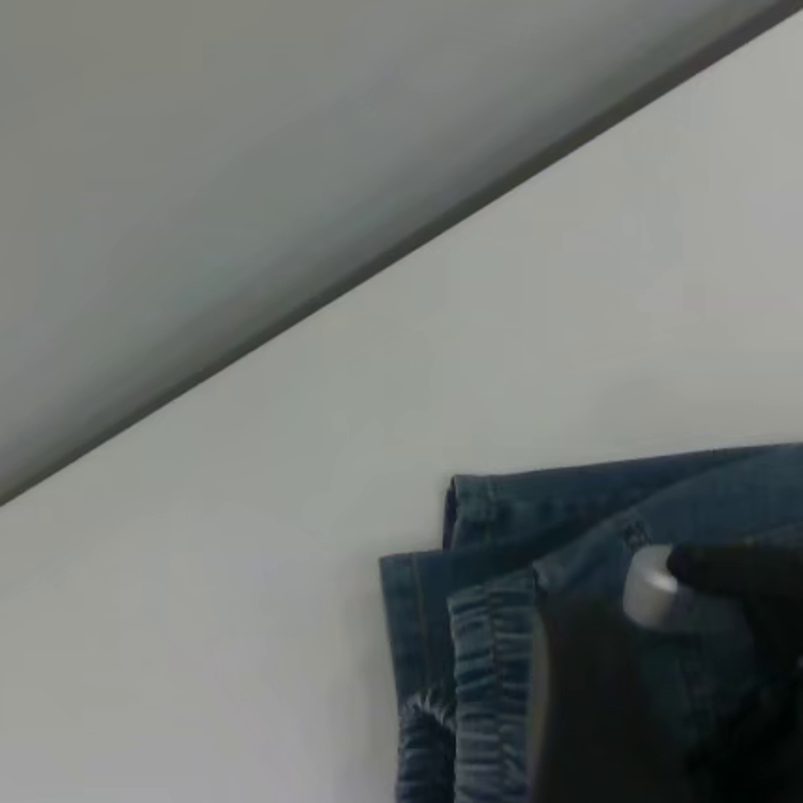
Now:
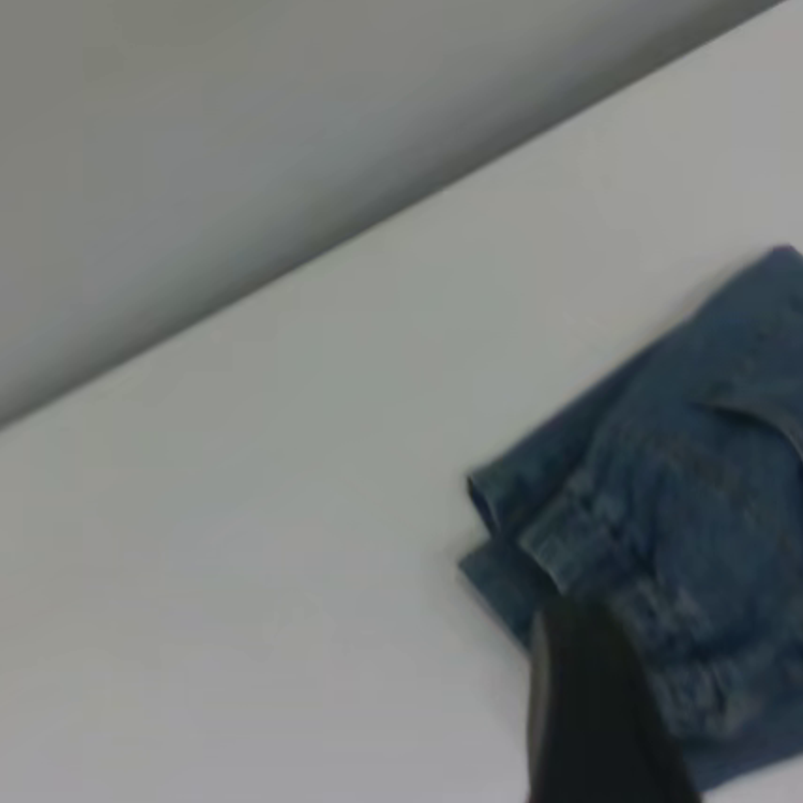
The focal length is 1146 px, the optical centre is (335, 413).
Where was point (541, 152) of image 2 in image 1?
[436, 245]
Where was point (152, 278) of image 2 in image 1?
out of view
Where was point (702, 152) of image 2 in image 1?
[629, 249]
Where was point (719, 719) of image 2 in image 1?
out of view
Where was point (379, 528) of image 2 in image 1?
[249, 741]
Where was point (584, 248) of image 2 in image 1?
[492, 368]
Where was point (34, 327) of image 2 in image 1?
out of view
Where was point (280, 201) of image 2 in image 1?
[114, 311]
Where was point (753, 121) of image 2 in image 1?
[687, 210]
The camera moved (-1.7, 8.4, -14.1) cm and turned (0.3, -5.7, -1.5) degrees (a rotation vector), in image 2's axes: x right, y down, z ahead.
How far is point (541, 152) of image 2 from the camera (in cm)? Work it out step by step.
In image 1: (436, 245)
Lens distortion: small
Without the rotation = (436, 245) rotated by (-0.3, 5.7, 1.5) degrees = (557, 253)
Parallax in y = 253 - 152 = 101 px
Pixels from centre = 253 - 413 = -160 px
Depth = (focal length * move down - pixels from centre * move ahead) / parallax = (1146 * 8.4 - (-160) * (-14.1)) / 101 = (9626.4 - 2256) / 101 = 7370.4 / 101 = 73.0 cm
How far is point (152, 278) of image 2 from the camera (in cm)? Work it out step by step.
In image 1: out of view, so can't triangulate
Depth: about 72.1 cm
